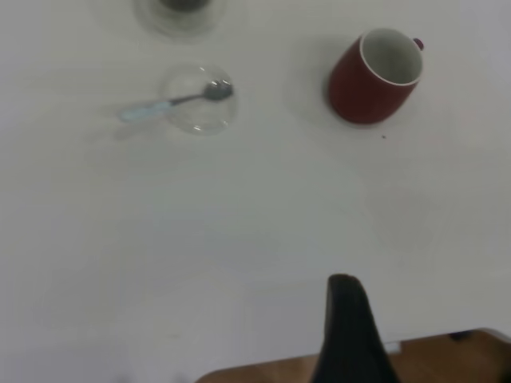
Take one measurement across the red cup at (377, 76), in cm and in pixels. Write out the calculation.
Actual span ≈ 8.4 cm
Edges: (346, 53), (406, 98)
Apparent span = √((406 − 346)² + (98 − 53)²) = 75 px
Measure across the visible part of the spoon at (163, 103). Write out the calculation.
Actual span ≈ 13.3 cm
Edges: (118, 115), (233, 86)
Apparent span = √((233 − 118)² + (115 − 86)²) = 119 px
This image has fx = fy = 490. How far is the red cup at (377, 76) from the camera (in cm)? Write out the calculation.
Depth = focal length × actual span / apparent span = 490 × 8.4 / 75 = 54.9 cm
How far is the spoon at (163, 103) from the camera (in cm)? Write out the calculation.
Depth = focal length × actual span / apparent span = 490 × 13.3 / 119 = 54.8 cm
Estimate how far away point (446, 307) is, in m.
0.541
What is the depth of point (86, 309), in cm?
44.0
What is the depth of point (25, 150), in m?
0.476
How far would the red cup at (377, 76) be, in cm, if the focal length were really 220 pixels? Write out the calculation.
Depth = focal length × actual span / apparent span = 220 × 8.4 / 75 = 24.6 cm
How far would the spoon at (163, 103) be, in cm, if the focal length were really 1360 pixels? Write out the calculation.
Depth = focal length × actual span / apparent span = 1360 × 13.3 / 119 = 152.0 cm
